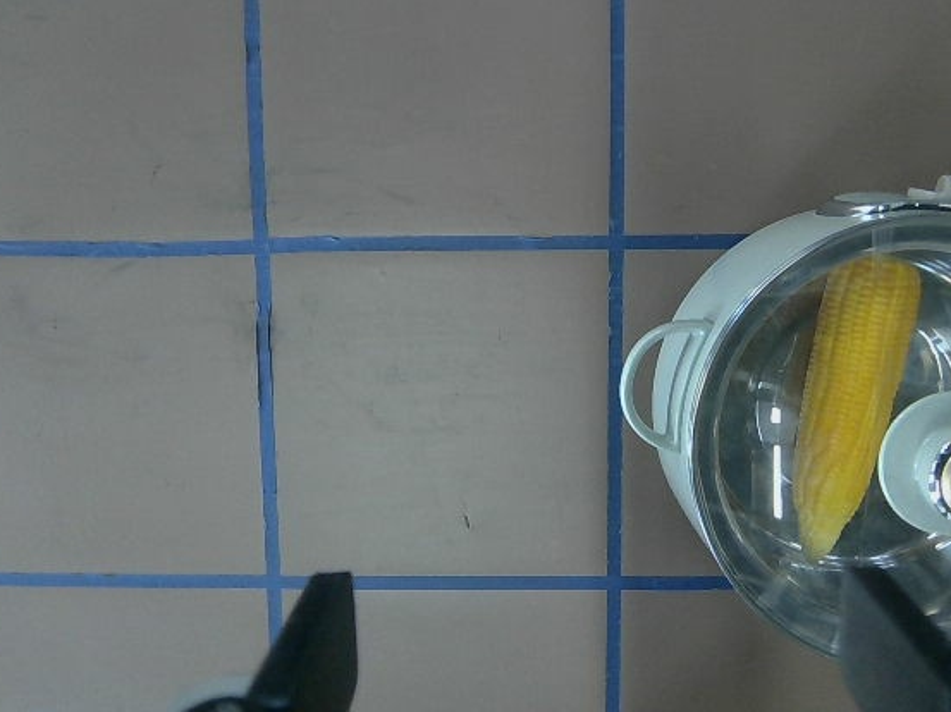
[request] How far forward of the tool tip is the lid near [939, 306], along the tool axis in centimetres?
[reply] 31.9 centimetres
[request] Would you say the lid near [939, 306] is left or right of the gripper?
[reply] Right
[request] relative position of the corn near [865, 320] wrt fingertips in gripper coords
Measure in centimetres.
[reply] 17.6 centimetres right, 1.7 centimetres up, 28.8 centimetres forward
